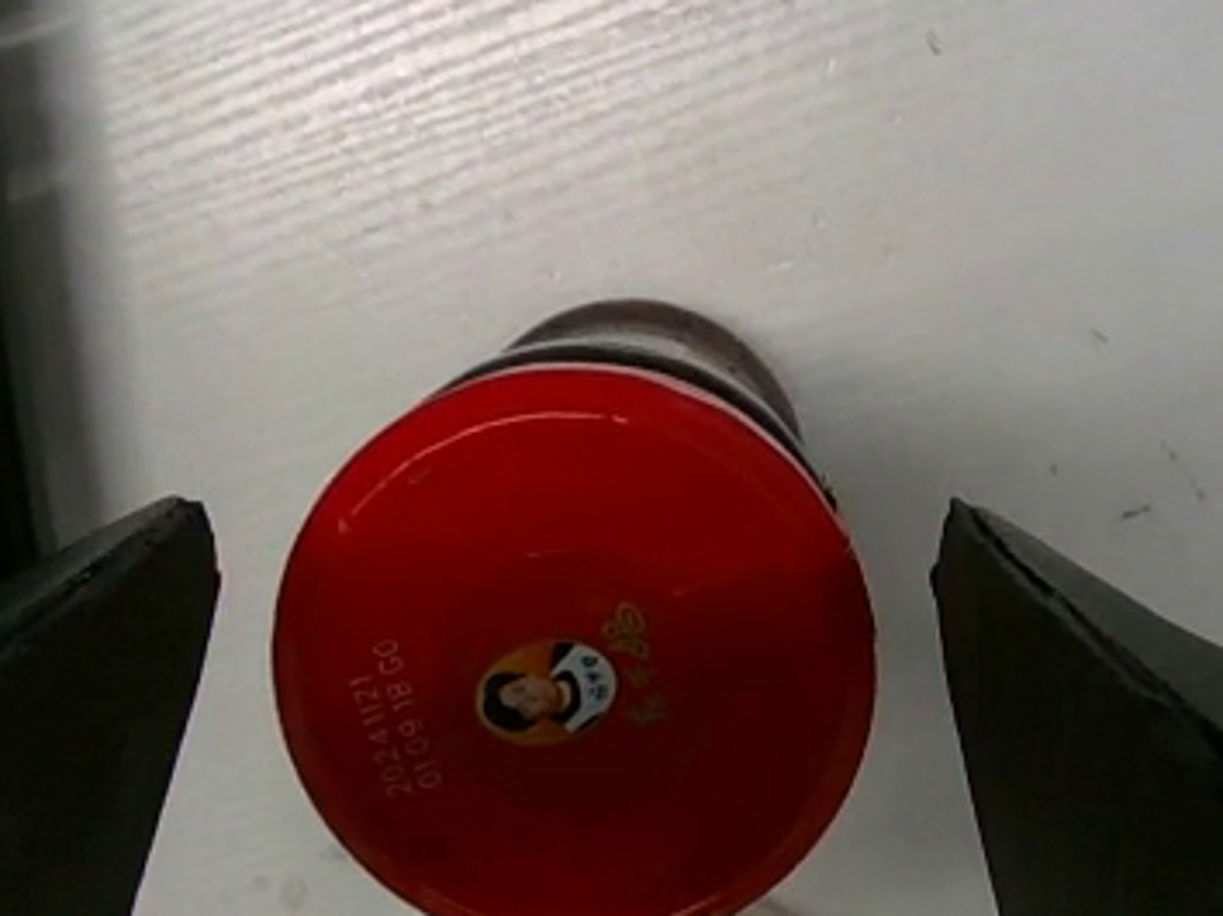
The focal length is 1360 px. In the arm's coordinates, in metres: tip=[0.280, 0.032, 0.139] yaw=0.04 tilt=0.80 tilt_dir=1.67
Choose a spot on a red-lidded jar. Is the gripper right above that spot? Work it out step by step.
Red-lidded jar: at (578, 623)
Going straight down, the gripper lands at: (572, 537)
Gap right in the picture ≈ 0.002 m
Gap up in the picture ≈ -0.008 m
Picture right, in the arm's axes = (cos(yaw), sin(yaw)) = (cos(0.04), sin(0.04)) = (0.999, 0.040)
Picture up, in the arm's axes = (-sin(yaw), cos(yaw)) = (-0.040, 0.999)
Move = gap right × picture right + gap up × picture up = 0.002 × (0.999, 0.040) + (-0.008) × (-0.040, 0.999) = (0.002, -0.008) m
New position = tip + move = (0.280, 0.032) + (0.002, -0.008) = (0.282, 0.024) m
Distance to move = √(0.002² + (-0.008)²) = 0.008 m
Lined up (within 0.02 m)? 0.008 < 0.02, so yes
